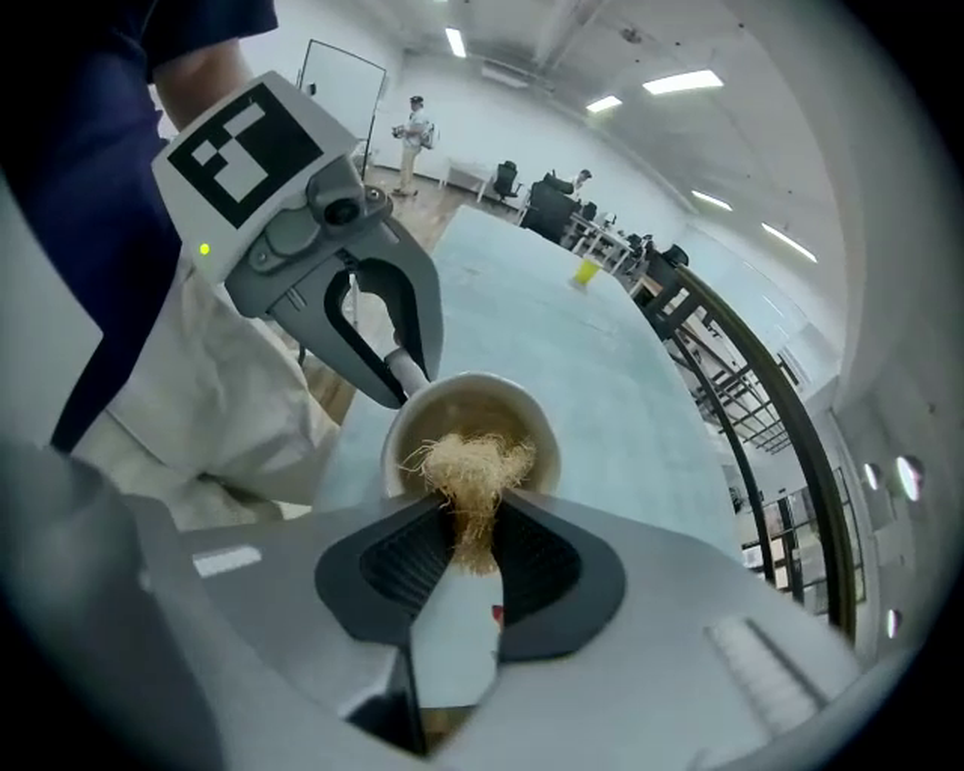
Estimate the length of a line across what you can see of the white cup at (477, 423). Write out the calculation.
Physical span ≈ 8.0 cm
Edge pixels: (393, 423), (547, 423)
Span in pixels = 547 - 393 = 154 px
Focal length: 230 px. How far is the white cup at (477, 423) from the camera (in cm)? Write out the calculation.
Depth = focal length * physical span / span in pixels = 230 * 8.0 / 154 = 11.9 cm
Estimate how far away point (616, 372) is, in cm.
41.2
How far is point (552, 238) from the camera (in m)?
2.283
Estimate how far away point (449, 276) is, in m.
0.398
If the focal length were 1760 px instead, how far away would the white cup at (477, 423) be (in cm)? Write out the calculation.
Depth = focal length * physical span / span in pixels = 1760 * 8.0 / 154 = 91.4 cm
